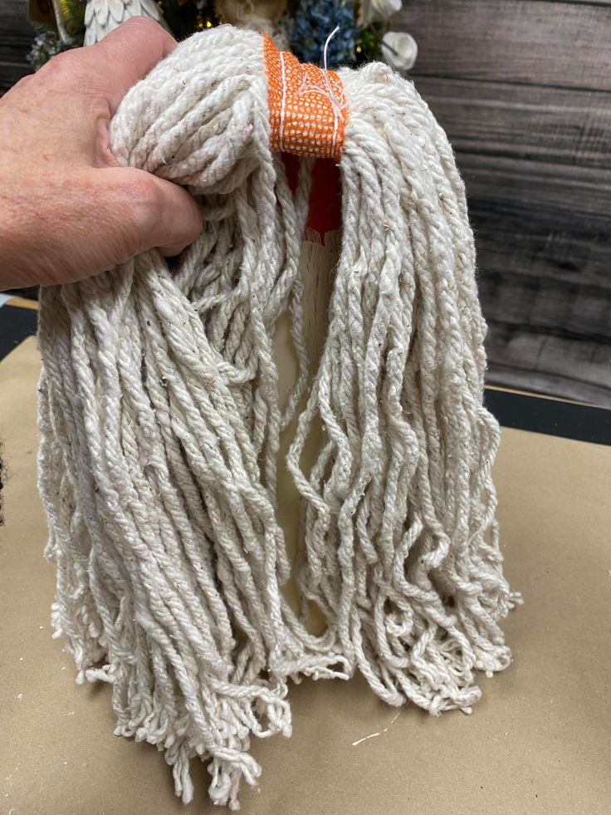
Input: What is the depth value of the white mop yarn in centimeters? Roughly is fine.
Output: 43 cm
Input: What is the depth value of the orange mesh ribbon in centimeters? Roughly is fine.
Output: 40 cm
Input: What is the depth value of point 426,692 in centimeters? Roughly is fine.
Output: 53 cm
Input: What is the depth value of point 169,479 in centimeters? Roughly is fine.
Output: 43 cm
